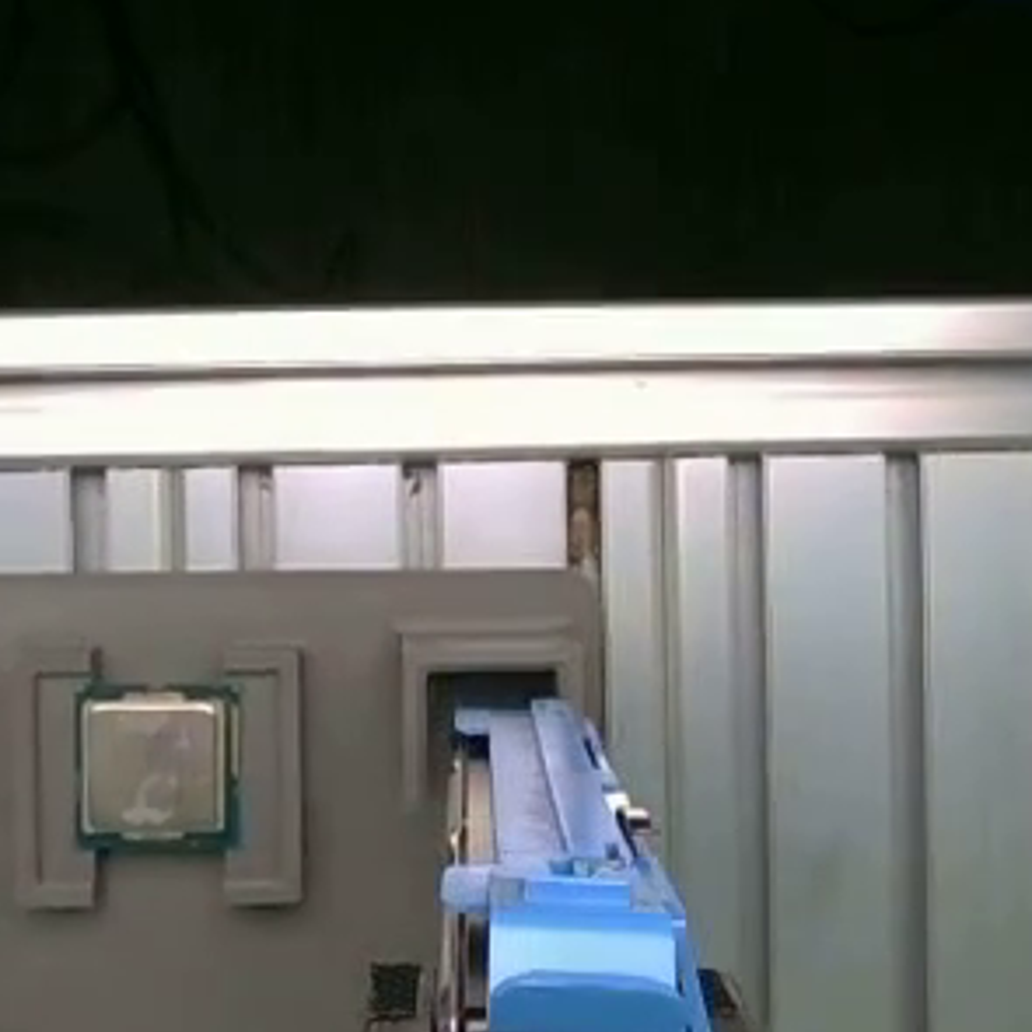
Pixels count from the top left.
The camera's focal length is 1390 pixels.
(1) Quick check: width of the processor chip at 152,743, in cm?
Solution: 3.5 centimeters
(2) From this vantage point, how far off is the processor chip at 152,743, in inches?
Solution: 12.4 inches
